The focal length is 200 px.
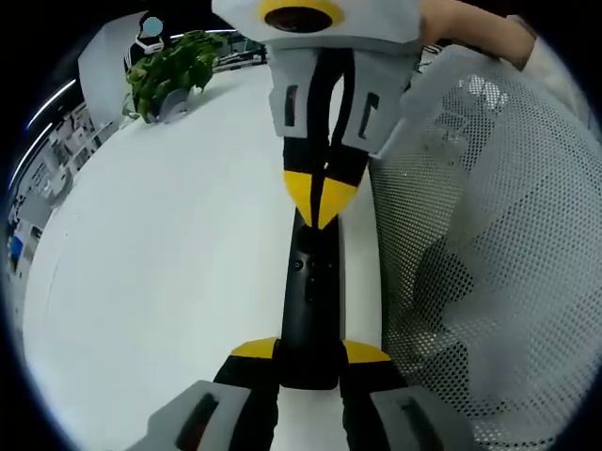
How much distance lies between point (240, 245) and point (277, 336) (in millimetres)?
85

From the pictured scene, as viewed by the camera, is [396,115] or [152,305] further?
[152,305]

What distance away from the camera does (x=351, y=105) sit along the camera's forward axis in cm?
8.8

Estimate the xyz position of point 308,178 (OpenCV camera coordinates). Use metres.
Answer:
(-0.002, -0.041, 0.123)

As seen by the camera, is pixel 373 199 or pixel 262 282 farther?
pixel 373 199

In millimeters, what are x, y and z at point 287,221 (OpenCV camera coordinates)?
(-23, -19, 183)

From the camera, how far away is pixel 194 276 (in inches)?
5.93

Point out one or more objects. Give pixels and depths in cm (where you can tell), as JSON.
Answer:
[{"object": "potted plant", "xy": [174, 70]}, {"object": "black remote control", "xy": [308, 310], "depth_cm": 12.6}, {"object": "white table", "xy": [169, 282], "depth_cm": 14.5}]

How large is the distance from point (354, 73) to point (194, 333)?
0.21 metres

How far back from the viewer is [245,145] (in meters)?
0.26

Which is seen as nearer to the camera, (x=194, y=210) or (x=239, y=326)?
(x=239, y=326)

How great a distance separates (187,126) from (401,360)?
21.19 inches

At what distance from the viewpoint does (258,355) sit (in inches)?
3.12

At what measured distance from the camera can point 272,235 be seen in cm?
17.5

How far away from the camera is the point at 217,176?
220 millimetres

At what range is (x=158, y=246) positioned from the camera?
165 mm

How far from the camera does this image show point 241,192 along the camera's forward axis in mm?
204

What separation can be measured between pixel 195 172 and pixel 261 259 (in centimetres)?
17.6
